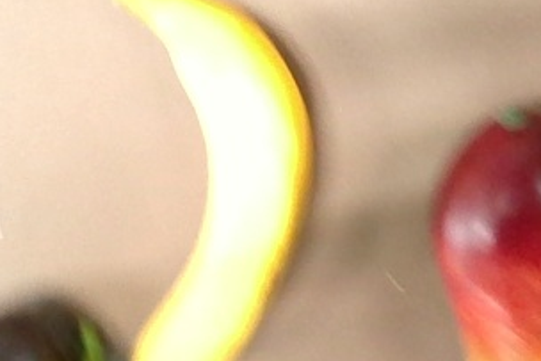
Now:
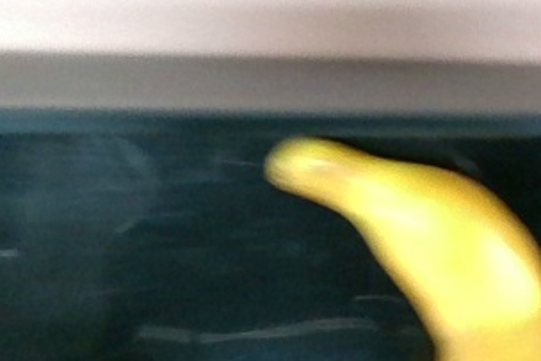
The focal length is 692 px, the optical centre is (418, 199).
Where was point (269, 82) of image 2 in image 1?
out of view
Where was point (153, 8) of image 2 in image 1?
out of view
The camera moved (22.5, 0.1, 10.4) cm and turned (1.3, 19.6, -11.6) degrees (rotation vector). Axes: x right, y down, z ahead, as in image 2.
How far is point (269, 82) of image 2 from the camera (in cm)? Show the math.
Same point in image 1: out of view, so can't triangulate
Estimated depth ≈ 20.6 cm
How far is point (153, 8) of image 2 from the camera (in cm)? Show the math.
Same point in image 1: out of view, so can't triangulate
Estimated depth ≈ 19.4 cm
